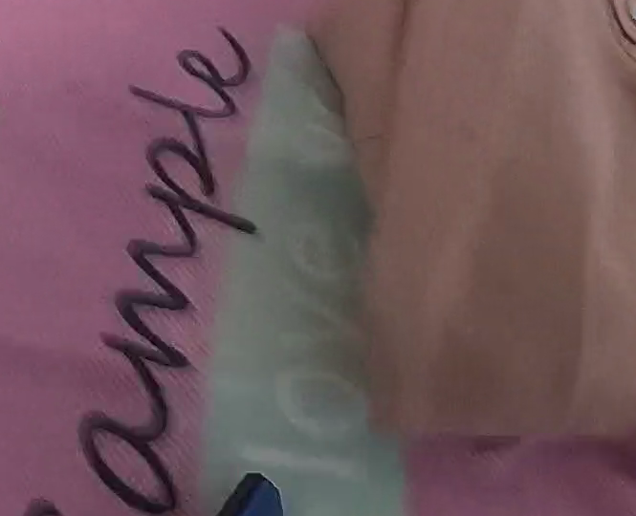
Q1. What's the distance to the spot at pixel x=364, y=477 from the camera position, in millimetres?
A1. Approx. 125 millimeters

Q2. What's the distance to the spot at pixel x=146, y=163 from the camera position, in millimetres?
A2. Approx. 154 millimeters

Q3. What's the distance to the spot at pixel x=590, y=401 from the camera position, in millimetres?
A3. Approx. 117 millimeters

Q4. What's the distance to the spot at pixel x=280, y=448 from the camera position, in millimetres?
A4. Approx. 124 millimeters

Q5. What's the distance to the spot at pixel x=203, y=249 from the camera position, in millimetres?
A5. Approx. 145 millimeters

